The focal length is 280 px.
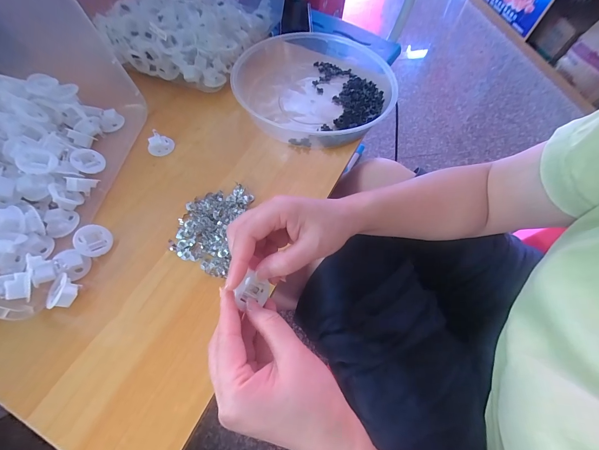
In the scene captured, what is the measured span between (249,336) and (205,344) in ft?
0.22

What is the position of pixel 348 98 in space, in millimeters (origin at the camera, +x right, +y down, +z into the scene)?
(79, -202, 444)

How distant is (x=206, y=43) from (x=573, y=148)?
480mm

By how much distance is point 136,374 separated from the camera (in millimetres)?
246

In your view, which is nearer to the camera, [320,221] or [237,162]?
[320,221]

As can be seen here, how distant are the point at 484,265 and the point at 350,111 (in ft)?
0.92

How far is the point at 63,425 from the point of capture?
9.05 inches

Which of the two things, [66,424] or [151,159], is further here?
[151,159]

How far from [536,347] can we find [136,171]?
18.06 inches

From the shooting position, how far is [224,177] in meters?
0.36

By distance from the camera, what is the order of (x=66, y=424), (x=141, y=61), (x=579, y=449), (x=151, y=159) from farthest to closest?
1. (x=141, y=61)
2. (x=151, y=159)
3. (x=66, y=424)
4. (x=579, y=449)

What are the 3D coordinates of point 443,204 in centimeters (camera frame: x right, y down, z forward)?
(16.0, -2.2, 30.9)

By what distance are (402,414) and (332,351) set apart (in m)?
0.09

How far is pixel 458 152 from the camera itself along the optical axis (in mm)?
1306

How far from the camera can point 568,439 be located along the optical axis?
157 mm

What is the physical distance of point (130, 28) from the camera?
47.4 cm

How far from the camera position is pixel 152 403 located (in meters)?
0.24

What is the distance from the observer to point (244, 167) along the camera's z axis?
36.8cm

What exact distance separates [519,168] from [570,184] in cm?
5.6

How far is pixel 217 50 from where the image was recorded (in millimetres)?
435

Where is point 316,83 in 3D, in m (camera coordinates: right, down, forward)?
(0.028, -0.237, 0.468)

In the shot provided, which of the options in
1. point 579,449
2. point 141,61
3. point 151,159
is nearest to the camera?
point 579,449

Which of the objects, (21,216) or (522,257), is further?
(522,257)
